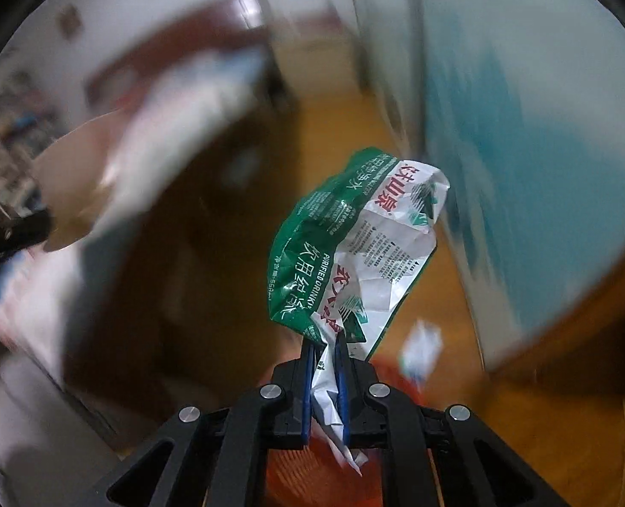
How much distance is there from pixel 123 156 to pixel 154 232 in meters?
0.212

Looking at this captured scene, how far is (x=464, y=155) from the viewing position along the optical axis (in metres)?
0.524

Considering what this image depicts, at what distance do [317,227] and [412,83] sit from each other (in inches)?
31.99

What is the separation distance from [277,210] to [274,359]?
0.552 metres

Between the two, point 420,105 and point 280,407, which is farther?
point 420,105

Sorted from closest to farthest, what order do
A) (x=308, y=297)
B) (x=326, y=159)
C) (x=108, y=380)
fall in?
(x=308, y=297) → (x=108, y=380) → (x=326, y=159)

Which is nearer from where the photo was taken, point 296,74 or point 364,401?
point 364,401

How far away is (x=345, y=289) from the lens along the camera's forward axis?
13.7 cm

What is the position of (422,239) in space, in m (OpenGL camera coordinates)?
(0.063, 0.009, -0.142)

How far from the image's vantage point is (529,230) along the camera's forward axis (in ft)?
1.066

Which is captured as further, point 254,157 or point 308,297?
point 254,157

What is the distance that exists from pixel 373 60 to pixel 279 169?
813mm

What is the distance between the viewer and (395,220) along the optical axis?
144mm

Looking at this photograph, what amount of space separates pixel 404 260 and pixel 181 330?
82.1 centimetres

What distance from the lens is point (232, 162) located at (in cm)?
128.6

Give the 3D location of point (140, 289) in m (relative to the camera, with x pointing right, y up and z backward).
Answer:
(-0.312, -0.058, -0.399)

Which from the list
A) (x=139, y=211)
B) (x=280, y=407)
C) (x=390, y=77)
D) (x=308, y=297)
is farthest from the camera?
(x=390, y=77)

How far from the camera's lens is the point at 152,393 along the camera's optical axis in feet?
1.205

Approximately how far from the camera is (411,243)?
0.466ft

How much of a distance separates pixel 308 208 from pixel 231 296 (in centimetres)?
72.4

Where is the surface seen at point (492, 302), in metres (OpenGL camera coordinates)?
(0.403, -0.101, -0.482)

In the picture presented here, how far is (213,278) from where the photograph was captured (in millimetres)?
853

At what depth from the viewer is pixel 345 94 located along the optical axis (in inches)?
62.84
